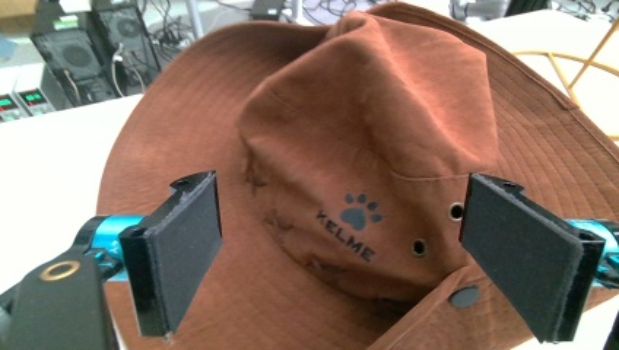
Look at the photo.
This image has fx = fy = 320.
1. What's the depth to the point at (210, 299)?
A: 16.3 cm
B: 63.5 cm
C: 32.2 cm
A
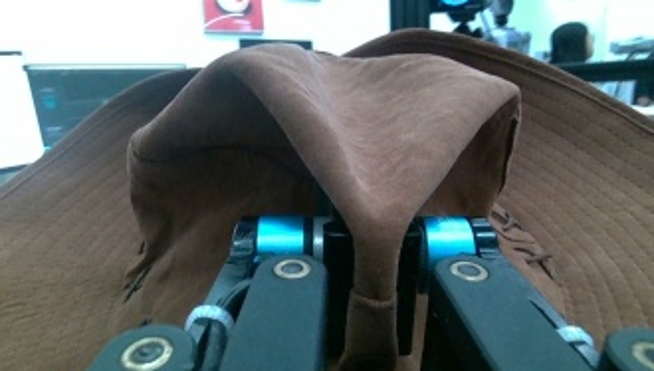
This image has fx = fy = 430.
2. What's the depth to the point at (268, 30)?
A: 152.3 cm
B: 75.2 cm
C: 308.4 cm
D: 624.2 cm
C
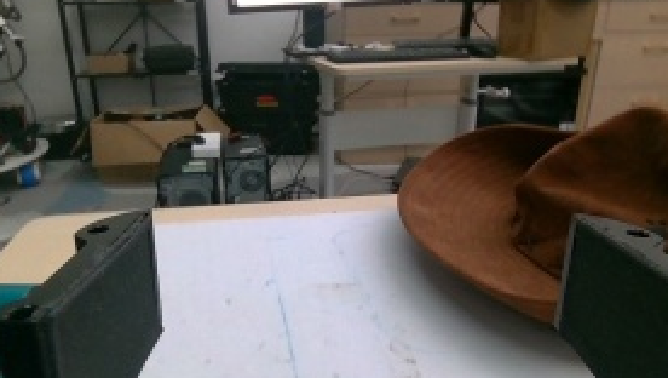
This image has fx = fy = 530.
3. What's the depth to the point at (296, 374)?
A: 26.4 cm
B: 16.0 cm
A
